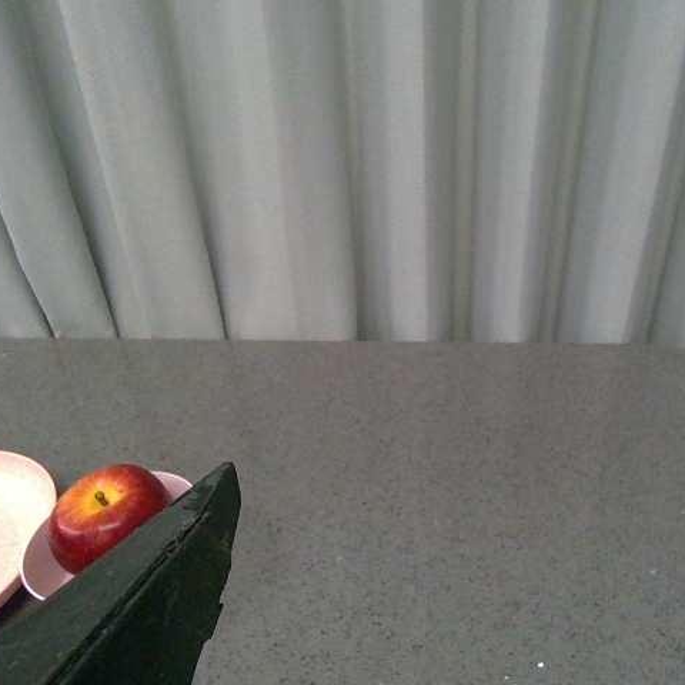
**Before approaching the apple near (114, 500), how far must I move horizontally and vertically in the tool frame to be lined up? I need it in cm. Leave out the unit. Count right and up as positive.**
[-20.9, -20.6]

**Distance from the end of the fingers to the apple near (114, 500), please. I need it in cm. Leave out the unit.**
35.5

